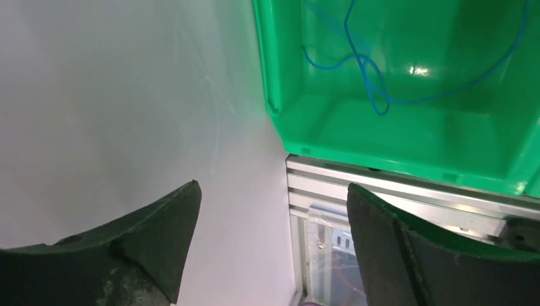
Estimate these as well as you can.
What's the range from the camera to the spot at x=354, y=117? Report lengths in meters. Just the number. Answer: 0.213
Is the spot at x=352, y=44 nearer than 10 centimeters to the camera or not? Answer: no
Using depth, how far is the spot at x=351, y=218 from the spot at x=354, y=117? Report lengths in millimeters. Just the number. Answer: 98
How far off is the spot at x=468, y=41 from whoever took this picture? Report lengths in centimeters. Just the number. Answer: 18.0
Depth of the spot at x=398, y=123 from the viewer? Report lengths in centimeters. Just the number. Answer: 19.8
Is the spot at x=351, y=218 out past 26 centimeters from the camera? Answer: no
